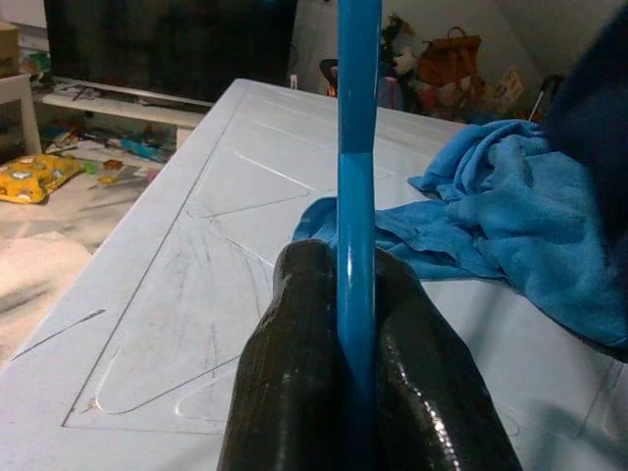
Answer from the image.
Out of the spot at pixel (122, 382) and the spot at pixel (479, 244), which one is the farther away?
The spot at pixel (479, 244)
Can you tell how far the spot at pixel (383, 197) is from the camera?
359 mm
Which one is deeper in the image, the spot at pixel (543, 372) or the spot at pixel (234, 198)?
The spot at pixel (234, 198)
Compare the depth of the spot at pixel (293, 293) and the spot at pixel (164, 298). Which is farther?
The spot at pixel (164, 298)
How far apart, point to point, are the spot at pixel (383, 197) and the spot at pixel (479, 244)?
114 mm
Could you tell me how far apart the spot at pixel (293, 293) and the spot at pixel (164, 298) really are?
139 mm
